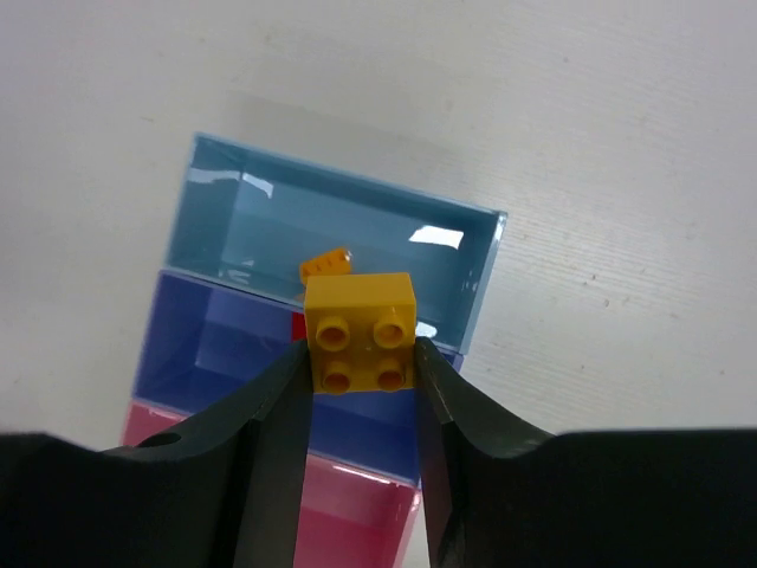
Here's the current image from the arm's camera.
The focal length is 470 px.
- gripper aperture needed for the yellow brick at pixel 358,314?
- approx. 0.031 m
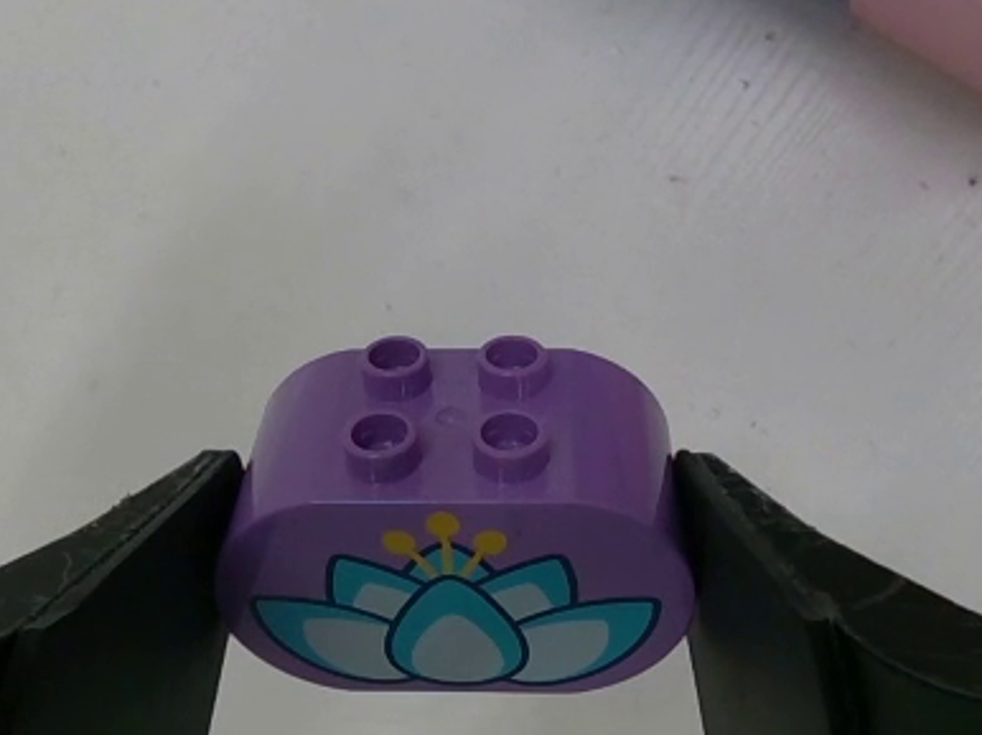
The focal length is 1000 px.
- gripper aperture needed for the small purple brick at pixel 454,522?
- approx. 0.055 m
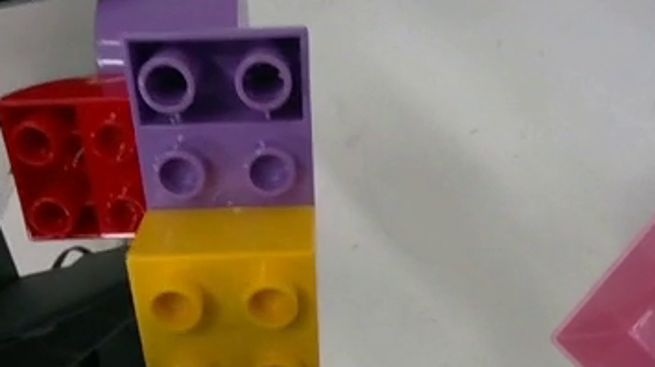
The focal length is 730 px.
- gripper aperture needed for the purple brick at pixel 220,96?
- approx. 0.031 m
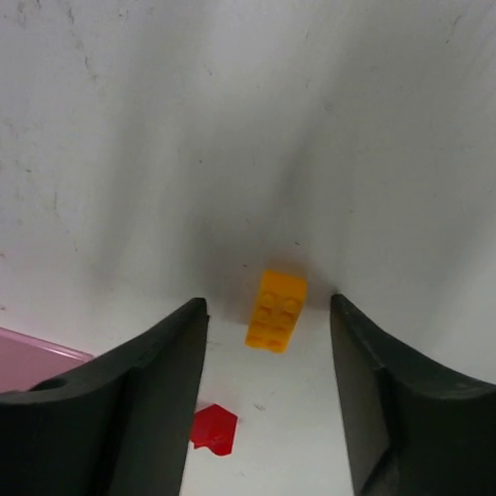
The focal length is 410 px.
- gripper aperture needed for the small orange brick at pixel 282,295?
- approx. 0.015 m
